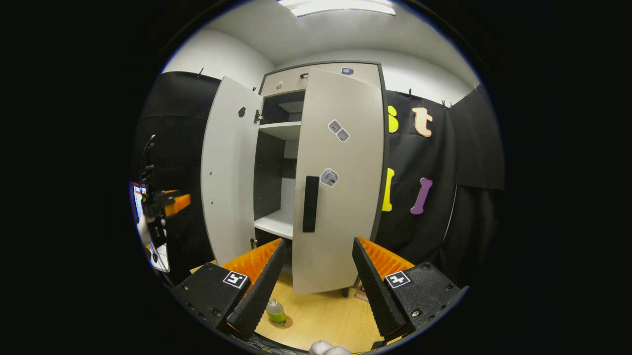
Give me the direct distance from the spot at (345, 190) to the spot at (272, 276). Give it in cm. About 32.5 centimeters.
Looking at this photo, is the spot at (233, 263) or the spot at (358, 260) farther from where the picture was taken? The spot at (358, 260).
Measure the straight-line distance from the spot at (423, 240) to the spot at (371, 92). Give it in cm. About 113.6 centimeters.
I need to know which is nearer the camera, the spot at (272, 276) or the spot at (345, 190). The spot at (272, 276).
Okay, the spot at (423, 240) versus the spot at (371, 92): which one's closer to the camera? The spot at (371, 92).
